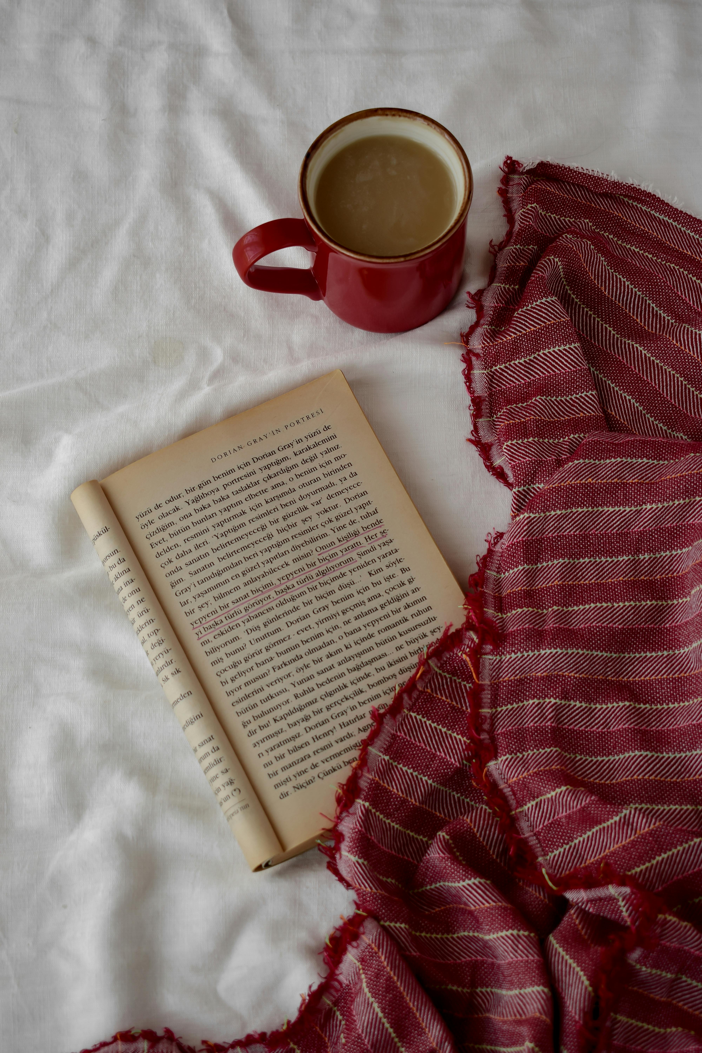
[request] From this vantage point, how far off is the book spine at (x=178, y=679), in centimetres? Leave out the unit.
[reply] 45.8
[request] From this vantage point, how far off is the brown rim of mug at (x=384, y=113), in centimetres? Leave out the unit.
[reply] 46.2
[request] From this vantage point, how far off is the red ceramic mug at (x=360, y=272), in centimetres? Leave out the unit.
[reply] 45.7
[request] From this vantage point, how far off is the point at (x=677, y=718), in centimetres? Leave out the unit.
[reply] 43.2
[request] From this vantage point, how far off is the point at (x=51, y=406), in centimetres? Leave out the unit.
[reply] 51.5
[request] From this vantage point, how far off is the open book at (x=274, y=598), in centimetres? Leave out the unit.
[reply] 46.9
